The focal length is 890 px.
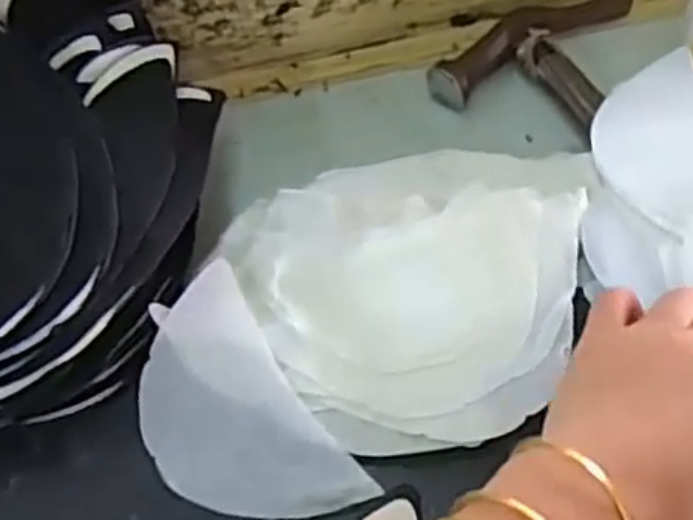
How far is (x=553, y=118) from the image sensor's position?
53.9 centimetres

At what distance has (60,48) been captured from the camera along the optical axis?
494 mm

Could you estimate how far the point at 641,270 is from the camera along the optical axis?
430 millimetres

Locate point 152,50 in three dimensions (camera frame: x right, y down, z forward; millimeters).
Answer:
(-108, -116, 498)

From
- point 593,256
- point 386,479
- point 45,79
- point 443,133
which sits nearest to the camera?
point 386,479

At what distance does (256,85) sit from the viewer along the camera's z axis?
578mm

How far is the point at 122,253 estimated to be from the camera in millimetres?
420

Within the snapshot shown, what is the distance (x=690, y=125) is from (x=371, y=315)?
0.660 ft

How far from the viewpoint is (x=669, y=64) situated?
0.506 meters

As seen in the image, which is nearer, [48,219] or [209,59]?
[48,219]

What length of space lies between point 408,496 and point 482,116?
0.254 meters

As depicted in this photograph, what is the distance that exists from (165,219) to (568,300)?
20.0 cm

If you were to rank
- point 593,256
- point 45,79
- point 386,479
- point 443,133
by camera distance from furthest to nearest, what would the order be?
point 443,133 → point 45,79 → point 593,256 → point 386,479

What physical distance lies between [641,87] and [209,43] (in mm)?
259

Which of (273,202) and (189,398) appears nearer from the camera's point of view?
(189,398)

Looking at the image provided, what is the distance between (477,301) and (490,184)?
0.075 meters

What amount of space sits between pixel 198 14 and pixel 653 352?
33.4 centimetres

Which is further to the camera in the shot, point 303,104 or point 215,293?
point 303,104

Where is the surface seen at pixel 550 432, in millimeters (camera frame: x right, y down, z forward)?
(79, 67, 343)

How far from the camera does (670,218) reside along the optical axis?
44.1cm

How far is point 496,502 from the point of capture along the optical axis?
300 millimetres

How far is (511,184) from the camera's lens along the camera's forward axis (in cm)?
47.3

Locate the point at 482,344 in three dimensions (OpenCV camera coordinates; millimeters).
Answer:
(64, 40, 417)
